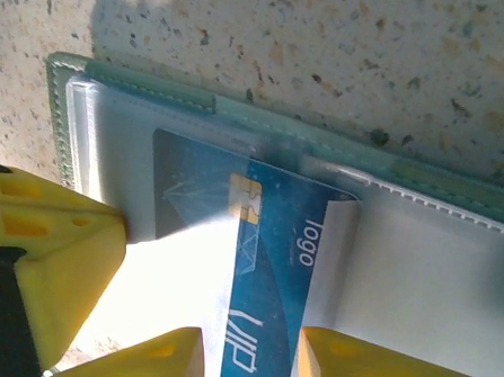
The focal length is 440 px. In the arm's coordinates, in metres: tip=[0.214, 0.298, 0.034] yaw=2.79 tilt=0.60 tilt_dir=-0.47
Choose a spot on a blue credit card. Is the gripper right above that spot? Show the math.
Blue credit card: pixel (261, 294)
Spot straight below the gripper: (287, 309)
Offset right in the picture ≈ -0.008 m
Offset up in the picture ≈ 0.000 m
Picture right, in the arm's axes = (cos(yaw), sin(yaw)) = (cos(2.79), sin(2.79)) = (-0.939, 0.344)
Picture up, in the arm's axes = (-sin(yaw), cos(yaw)) = (-0.344, -0.939)
Move = offset right × picture right + offset up × picture up = -0.008 × (-0.939, 0.344) + 0.000 × (-0.344, -0.939) = (0.008, -0.003) m
New position = tip + move = (0.214, 0.298) + (0.008, -0.003) = (0.222, 0.295) m
Length of the move = √(0.008² + (-0.003)²) = 0.009 m
Lined up (within 0.02 m)? 0.009 < 0.02, so yes
